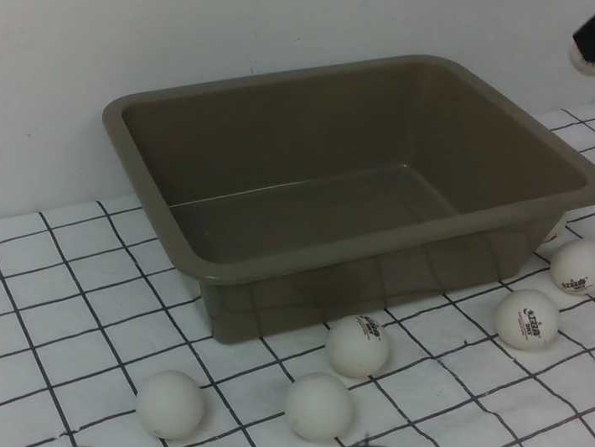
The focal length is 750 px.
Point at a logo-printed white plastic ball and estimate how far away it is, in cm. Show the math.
Location: (580, 271)
Opposite edges: (580, 240), (580, 294)
Apparent size = 294 - 240 = 54 px
Actual size ~ 3.9 cm
Distance from the camera = focal length * actual size / apparent size = 750 * 3.9 / 54 = 54.2 cm
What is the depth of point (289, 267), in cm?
43.2
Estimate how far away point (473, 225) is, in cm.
47.0
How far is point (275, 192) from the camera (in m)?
0.65
